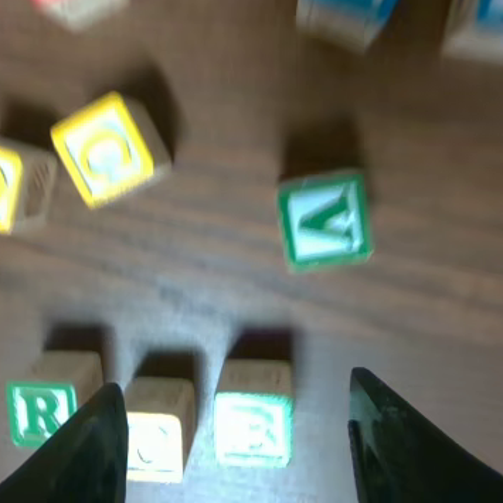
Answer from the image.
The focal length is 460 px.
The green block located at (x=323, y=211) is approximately 30 mm in width.
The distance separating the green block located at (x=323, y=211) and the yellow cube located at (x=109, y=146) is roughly 79 mm.
